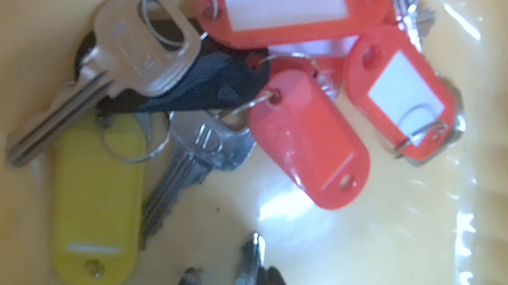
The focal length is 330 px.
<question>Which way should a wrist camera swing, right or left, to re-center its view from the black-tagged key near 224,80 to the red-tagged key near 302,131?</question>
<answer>right</answer>
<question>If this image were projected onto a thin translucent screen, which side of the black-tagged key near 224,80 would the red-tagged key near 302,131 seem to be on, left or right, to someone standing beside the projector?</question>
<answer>right</answer>
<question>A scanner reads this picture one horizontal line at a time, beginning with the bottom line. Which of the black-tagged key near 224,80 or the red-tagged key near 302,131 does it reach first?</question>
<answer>the red-tagged key</answer>
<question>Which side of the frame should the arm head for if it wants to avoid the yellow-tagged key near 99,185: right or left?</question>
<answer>right</answer>
